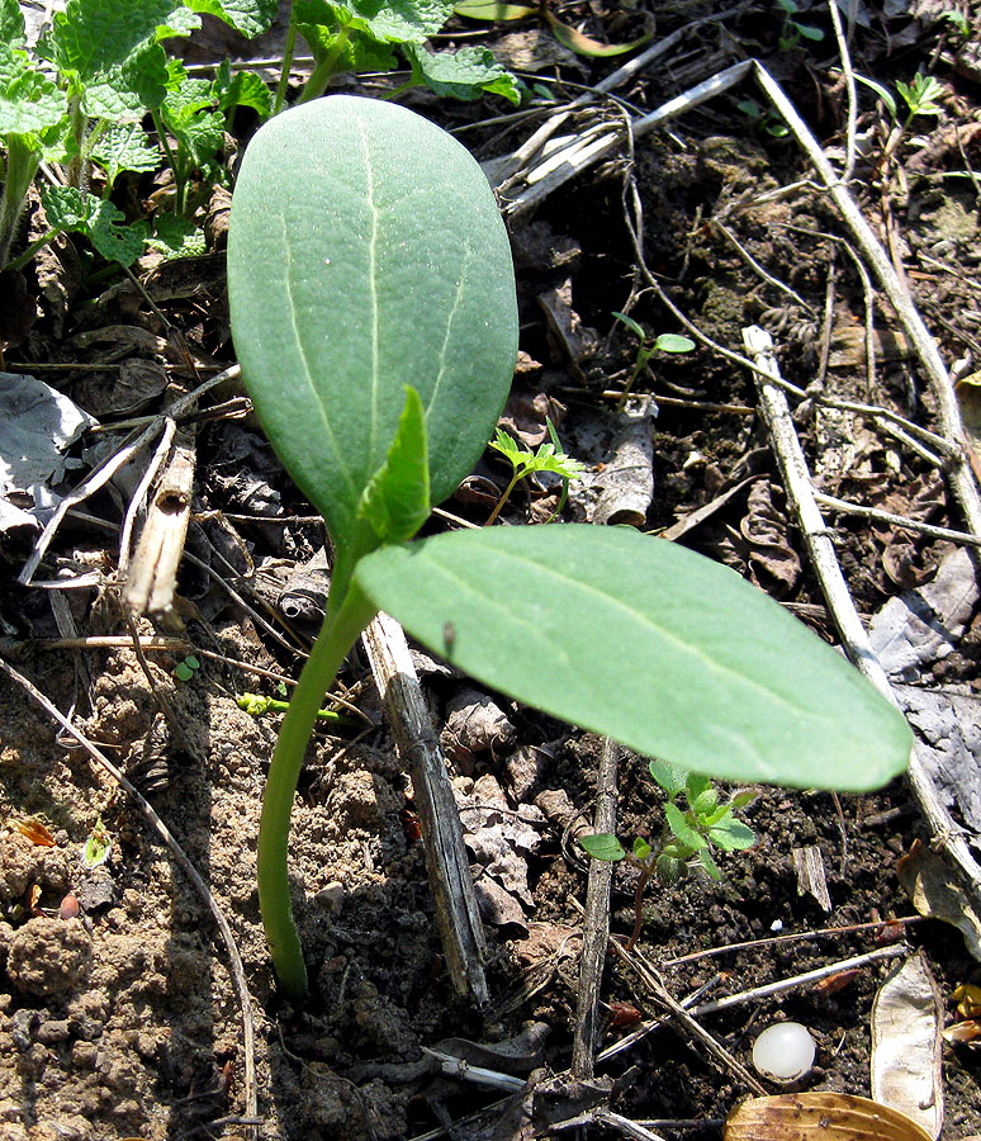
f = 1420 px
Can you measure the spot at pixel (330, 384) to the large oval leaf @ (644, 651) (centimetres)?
5.2
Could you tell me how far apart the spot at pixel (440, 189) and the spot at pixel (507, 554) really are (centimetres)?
5.7
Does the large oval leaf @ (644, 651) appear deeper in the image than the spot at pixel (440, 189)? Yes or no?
No
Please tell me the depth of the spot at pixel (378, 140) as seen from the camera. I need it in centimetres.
17.6
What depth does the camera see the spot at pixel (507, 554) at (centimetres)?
14.0
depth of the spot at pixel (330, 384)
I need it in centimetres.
16.0
